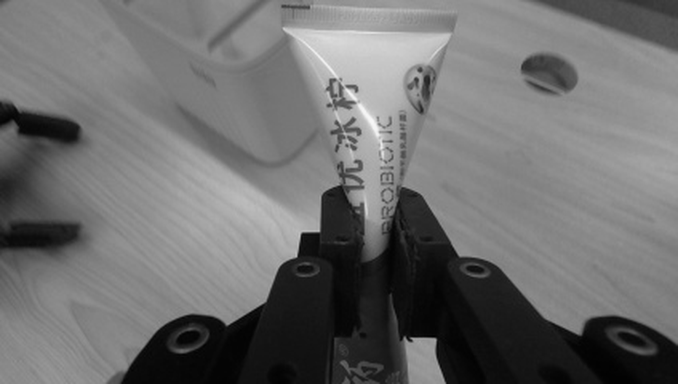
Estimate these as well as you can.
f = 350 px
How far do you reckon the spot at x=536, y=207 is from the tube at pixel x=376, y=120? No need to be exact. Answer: 9 inches
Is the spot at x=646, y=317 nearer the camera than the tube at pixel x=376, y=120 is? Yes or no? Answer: No
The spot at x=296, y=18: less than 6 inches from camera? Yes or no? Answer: Yes
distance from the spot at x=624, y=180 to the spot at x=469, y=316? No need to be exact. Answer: 11 inches
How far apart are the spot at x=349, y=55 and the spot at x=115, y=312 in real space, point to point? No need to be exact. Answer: 10 inches
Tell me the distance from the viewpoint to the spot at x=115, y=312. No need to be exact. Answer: 10 inches
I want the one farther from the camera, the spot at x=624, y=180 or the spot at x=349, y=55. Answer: The spot at x=624, y=180
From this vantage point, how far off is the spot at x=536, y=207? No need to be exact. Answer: 10 inches
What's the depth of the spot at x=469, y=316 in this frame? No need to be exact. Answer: 2 inches
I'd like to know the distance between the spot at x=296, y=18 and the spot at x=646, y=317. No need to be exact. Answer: 11 inches
